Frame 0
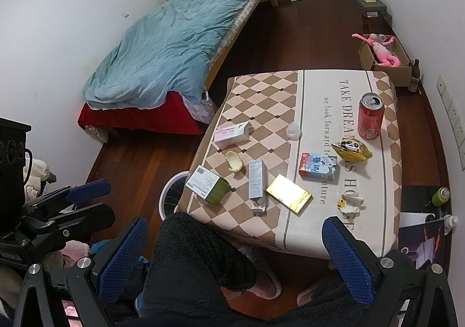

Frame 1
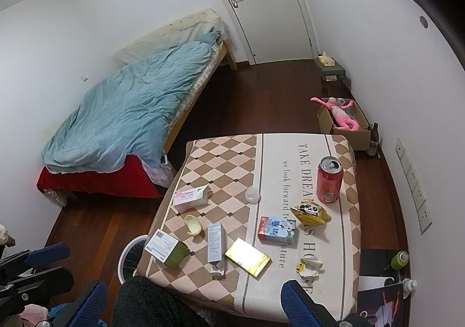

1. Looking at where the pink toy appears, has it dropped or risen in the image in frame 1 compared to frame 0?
dropped
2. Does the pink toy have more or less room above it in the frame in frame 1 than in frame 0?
more
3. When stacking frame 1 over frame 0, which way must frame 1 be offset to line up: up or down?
up
